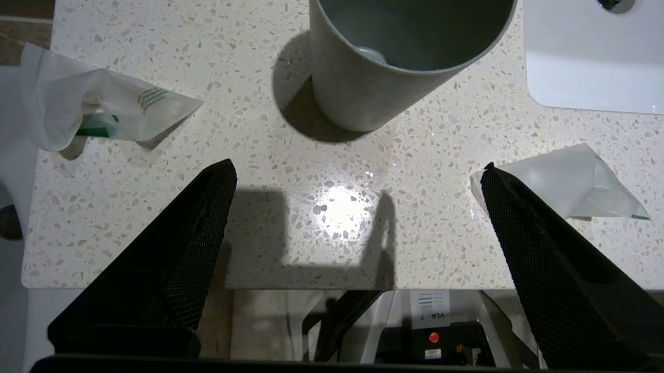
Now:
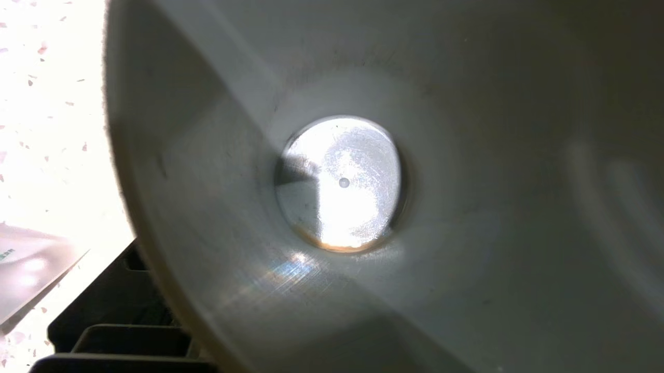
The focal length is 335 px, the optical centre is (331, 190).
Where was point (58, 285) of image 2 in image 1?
[182, 124]
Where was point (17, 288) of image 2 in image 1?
[168, 114]
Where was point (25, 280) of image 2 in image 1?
[173, 110]
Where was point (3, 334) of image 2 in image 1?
[150, 150]
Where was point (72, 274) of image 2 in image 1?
[190, 120]
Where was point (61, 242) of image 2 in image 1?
[186, 97]
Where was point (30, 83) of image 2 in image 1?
[169, 5]
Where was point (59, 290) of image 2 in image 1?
[182, 128]
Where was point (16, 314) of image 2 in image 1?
[157, 139]
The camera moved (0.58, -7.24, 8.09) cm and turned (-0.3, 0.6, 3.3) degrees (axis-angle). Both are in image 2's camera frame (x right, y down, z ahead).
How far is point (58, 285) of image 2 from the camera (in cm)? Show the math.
Same point in image 1: (182, 124)
Lens distortion: small
Corrected for the turn = (182, 124) rotated by (0.3, -0.6, -3.3) degrees = (174, 131)
Parallax in y = 131 - 285 = -154 px
Pixels from centre = 131 - 190 = -59 px
Depth = (focal length · move down - pixels from centre · move ahead) / parallax = (335 · (-7.24) - (-59) · 8.09) / (-154) = (-2425.4 - (-477.31)) / (-154) = -1948.09 / (-154) = 12.6 cm
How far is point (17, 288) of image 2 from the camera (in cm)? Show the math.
Same point in image 1: (168, 114)
Lens distortion: small
Corrected for the turn = (168, 114) rotated by (0.3, -0.6, -3.3) degrees = (159, 121)
Parallax in y = 121 - 288 = -167 px
Pixels from centre = 121 - 190 = -69 px
Depth = (focal length · move down - pixels from centre · move ahead) / parallax = (335 · (-7.24) - (-69) · 8.09) / (-167) = (-2425.4 - (-558.21)) / (-167) = -1867.19 / (-167) = 11.2 cm
